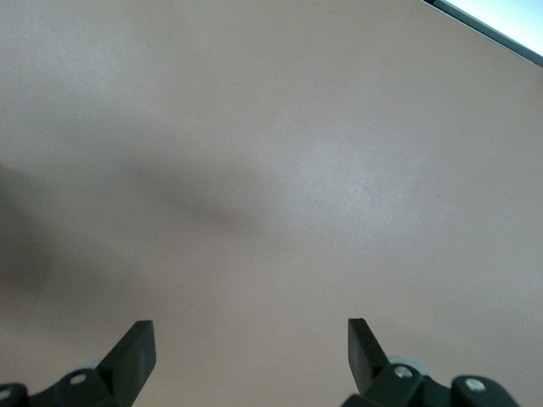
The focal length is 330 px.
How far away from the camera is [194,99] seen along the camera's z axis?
0.436m

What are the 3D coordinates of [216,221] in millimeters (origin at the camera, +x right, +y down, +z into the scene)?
(-78, 23, 455)

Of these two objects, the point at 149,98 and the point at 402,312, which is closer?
the point at 149,98

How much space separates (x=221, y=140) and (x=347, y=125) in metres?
0.172

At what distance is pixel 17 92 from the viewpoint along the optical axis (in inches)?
16.96

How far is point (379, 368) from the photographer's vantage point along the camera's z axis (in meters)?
0.112

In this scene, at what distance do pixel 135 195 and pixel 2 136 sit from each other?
192 millimetres

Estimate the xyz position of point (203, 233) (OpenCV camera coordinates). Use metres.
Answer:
(-0.097, 0.040, 0.456)

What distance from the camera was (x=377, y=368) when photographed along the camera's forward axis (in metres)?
0.113

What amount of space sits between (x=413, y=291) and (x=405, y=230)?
9.1 cm

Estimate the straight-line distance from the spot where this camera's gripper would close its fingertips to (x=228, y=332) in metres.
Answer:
0.337

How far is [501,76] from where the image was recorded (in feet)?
1.452

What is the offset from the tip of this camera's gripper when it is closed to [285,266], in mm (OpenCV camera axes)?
(28, 28, 300)

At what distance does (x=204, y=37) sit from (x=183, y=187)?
0.200 metres

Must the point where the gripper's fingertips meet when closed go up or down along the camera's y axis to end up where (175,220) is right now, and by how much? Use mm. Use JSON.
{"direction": "up", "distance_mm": 39}

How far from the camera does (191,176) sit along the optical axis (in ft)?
1.467

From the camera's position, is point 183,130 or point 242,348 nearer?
point 183,130

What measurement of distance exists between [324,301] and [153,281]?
245mm

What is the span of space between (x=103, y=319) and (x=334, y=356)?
1.112ft

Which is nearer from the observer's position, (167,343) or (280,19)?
(280,19)

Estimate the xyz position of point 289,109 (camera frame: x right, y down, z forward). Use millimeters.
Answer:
(22, -128, 441)

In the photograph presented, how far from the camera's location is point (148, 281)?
0.461m

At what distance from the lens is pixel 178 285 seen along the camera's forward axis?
463mm

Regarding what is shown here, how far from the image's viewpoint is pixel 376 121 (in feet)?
1.460

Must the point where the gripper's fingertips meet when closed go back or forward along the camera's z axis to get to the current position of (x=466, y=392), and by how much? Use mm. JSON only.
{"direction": "back", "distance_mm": 71}
